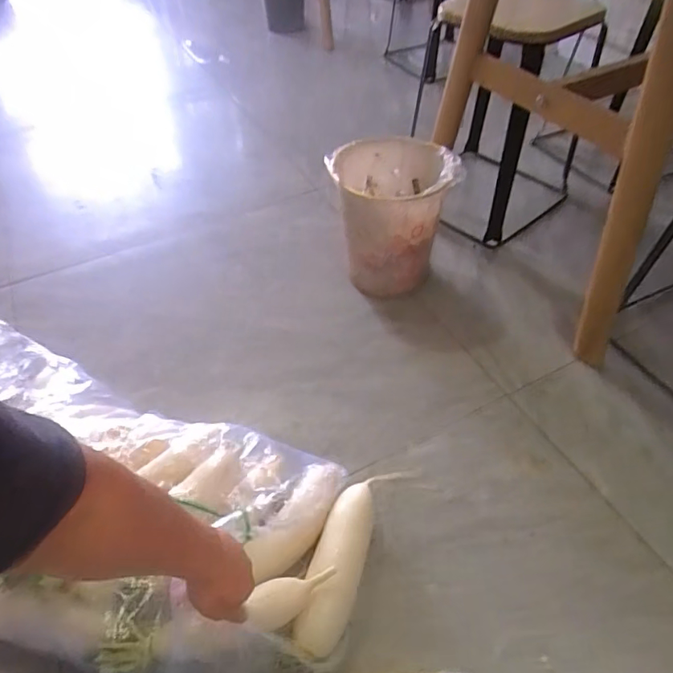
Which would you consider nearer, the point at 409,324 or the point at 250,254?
the point at 409,324

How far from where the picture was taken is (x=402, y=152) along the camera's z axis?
1.03m

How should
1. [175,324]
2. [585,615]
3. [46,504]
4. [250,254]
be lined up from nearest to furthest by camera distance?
[46,504] < [585,615] < [175,324] < [250,254]

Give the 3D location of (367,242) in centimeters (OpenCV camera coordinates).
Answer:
(6.3, -19.0, 101.5)

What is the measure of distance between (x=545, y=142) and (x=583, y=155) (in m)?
0.12

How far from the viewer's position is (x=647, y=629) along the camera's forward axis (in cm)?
67.7

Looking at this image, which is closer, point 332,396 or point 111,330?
point 332,396

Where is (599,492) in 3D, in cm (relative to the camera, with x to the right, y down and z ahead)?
(41.8, 24.8, 79.6)

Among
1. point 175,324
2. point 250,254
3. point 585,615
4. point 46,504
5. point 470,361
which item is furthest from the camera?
point 250,254

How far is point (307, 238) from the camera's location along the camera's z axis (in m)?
1.25

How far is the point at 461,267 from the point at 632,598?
72.0cm

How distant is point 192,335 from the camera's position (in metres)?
1.06

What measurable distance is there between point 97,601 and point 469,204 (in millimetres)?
1111

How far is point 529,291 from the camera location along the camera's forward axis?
111.7 centimetres

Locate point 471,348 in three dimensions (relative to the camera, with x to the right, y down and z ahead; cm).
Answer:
(27.1, 2.5, 100.9)

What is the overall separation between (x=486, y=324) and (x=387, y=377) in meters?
0.26

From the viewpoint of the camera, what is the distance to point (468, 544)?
75.3cm

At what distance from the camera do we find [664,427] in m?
0.87

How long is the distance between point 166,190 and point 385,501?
1177 millimetres

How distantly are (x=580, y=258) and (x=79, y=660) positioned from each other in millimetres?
1223

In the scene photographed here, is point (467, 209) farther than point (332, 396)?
Yes

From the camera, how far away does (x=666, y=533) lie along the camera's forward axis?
75.3 centimetres

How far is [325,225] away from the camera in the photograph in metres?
1.27
